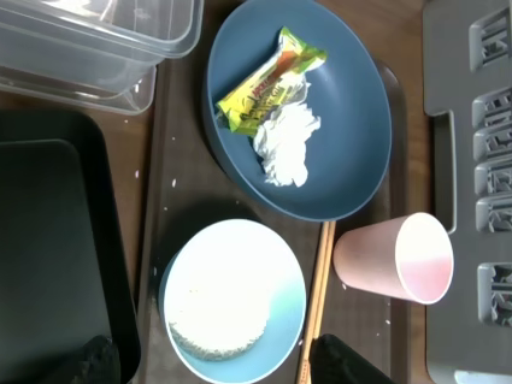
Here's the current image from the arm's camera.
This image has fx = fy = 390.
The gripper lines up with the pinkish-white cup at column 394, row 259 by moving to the right.
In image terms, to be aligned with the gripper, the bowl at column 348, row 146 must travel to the left.
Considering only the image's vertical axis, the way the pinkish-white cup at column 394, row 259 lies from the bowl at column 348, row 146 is down.
